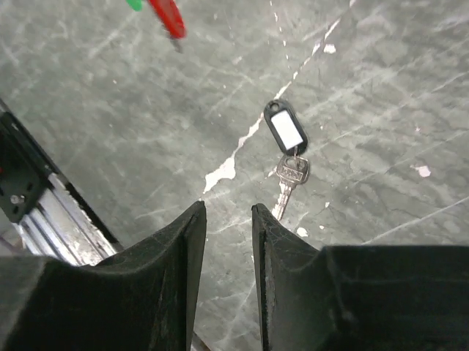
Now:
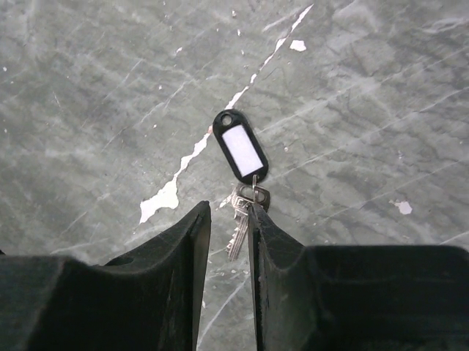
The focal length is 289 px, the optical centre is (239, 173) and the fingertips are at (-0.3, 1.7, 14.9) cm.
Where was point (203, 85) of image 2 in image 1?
[257, 83]
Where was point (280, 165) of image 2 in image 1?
[317, 140]
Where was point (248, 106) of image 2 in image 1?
[291, 96]
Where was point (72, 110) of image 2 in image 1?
[159, 107]
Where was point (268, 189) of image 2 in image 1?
[307, 160]
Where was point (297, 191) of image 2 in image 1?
[331, 160]
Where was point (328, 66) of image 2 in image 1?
[354, 62]
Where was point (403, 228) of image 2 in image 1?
[423, 189]
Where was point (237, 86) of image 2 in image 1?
[283, 82]
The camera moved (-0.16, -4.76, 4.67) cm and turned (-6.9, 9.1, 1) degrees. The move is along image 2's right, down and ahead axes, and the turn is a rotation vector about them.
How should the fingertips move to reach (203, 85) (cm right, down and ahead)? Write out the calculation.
In image 1: (257, 83)
Lens distortion: small
With the camera's turn undone = (257, 83) rotated by (6.9, -9.1, -1) degrees = (209, 43)
Shift in y = 43 − 85 = -42 px
Pixels from centre = 43 − 173 = -130 px
Depth = (focal length × move down − pixels from centre × move ahead) ÷ shift = (289 × (-4.76) − (-130) × 4.67) ÷ (-42) = (-1375.64 − (-607.1)) ÷ (-42) = -768.54 ÷ (-42) = 18.3 cm
Right of the camera = (x − centre x) × depth ÷ focal length = (203 − 239) × 18.3 ÷ 289 = -2.3 cm
Down from the camera = (y − centre y) × depth ÷ focal length = (85 − 173) × 18.3 ÷ 289 = -5.6 cm
Offset = (right, down, depth) − fingertips = (-2.3, -5.6, 18.3) − (-0.3, 1.7, 14.9) = (-2.0, -7.3, 3.4) cm
Would closing now pinch that exact spot? no
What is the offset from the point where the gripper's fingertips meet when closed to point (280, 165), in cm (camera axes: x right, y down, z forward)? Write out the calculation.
In image 1: (317, 140)
Lens distortion: small
With the camera's turn undone = (317, 140) rotated by (6.9, -9.1, -1) degrees = (270, 105)
Shift in y = 105 − 165 = -60 px
Pixels from centre = 105 − 173 = -68 px
Depth = (focal length × move down − pixels from centre × move ahead) ÷ shift = (289 × (-4.76) − (-68) × 4.67) ÷ (-60) = (-1375.64 − (-317.56)) ÷ (-60) = -1058.08 ÷ (-60) = 17.6 cm
Right of the camera = (x − centre x) × depth ÷ focal length = (280 − 239) × 17.6 ÷ 289 = 2.5 cm
Down from the camera = (y − centre y) × depth ÷ focal length = (165 − 173) × 17.6 ÷ 289 = -0.5 cm
Offset = (right, down, depth) − fingertips = (2.5, -0.5, 17.6) − (-0.3, 1.7, 14.9) = (2.8, -2.2, 2.7) cm
Would closing now pinch that exact spot? no
